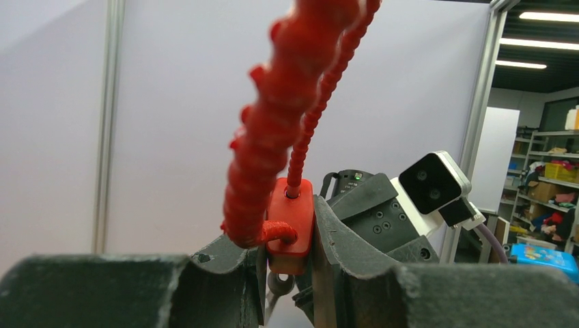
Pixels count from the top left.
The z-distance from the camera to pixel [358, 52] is 75.0 cm.
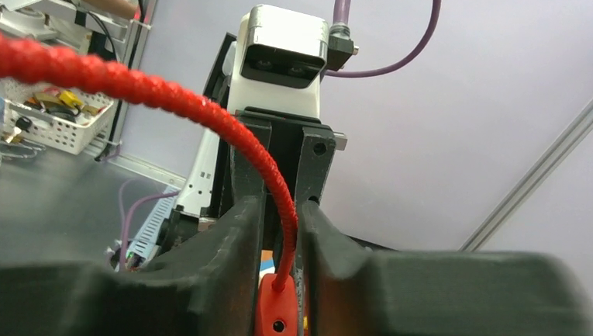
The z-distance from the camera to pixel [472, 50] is 74.2 cm.
